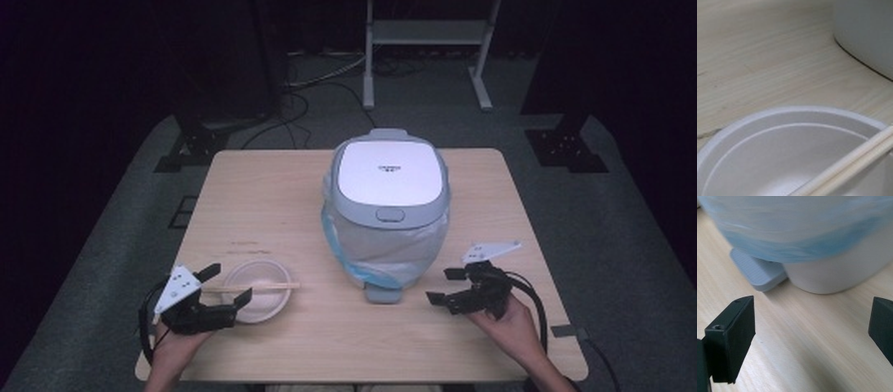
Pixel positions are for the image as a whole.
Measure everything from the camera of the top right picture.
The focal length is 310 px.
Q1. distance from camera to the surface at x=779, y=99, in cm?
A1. 27.7

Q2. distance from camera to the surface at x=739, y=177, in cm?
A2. 17.8

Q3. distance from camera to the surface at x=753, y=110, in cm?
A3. 26.2

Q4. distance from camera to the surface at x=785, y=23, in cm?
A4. 40.0

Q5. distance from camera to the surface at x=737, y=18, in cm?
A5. 41.0

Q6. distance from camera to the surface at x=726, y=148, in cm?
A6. 17.3

